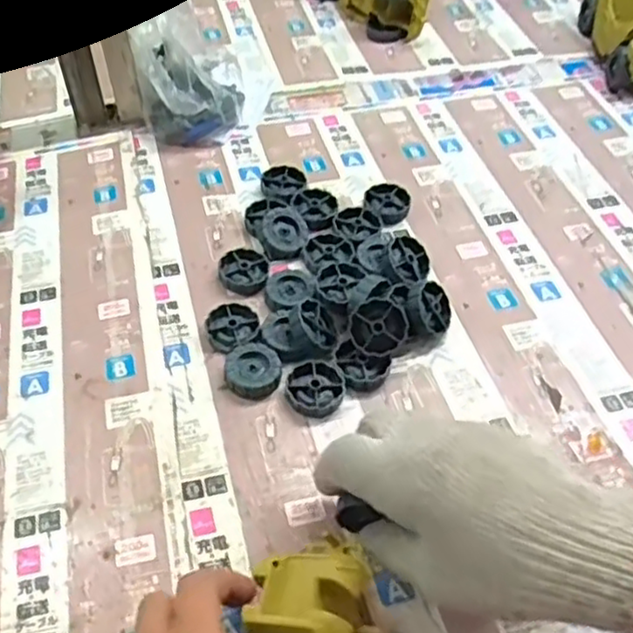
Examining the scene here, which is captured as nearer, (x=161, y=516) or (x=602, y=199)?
(x=161, y=516)

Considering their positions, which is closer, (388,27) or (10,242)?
(10,242)

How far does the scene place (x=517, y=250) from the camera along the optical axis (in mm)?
565

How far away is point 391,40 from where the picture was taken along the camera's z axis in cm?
76.4

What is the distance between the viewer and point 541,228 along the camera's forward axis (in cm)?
58.2

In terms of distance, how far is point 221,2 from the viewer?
0.820 metres

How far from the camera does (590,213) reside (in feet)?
1.958

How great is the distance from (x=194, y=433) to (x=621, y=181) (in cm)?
43.9

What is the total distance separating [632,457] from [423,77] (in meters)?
0.448

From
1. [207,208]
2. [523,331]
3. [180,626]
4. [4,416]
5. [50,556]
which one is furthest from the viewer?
[207,208]

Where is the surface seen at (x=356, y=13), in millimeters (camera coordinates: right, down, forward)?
(44, -342, 801)

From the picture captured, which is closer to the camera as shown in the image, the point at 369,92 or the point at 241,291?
the point at 241,291

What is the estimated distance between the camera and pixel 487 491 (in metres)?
0.308

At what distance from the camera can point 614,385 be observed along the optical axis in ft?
1.563

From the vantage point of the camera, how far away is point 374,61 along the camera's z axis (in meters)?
0.742

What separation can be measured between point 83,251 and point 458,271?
0.300 metres

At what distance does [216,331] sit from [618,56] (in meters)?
0.501

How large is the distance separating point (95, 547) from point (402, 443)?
192mm

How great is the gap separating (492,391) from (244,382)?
17.1 cm

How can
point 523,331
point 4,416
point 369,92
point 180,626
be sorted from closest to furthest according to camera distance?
point 180,626
point 4,416
point 523,331
point 369,92

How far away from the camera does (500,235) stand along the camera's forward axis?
0.576m

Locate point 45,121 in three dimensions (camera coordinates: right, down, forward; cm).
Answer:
(-26.1, -18.7, 65.3)

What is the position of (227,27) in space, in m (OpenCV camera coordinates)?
(-0.101, -0.323, 0.782)
